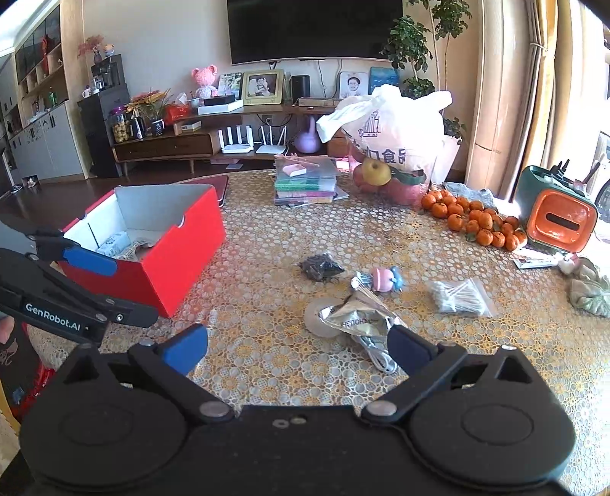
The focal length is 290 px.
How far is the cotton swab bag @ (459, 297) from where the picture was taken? 0.36 m
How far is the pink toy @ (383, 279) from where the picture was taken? 0.39 m
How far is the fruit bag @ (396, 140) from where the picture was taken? 0.48 m
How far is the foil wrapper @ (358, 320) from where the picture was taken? 0.32 m
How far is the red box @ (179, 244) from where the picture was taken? 0.39 m
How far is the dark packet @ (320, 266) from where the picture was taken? 0.41 m
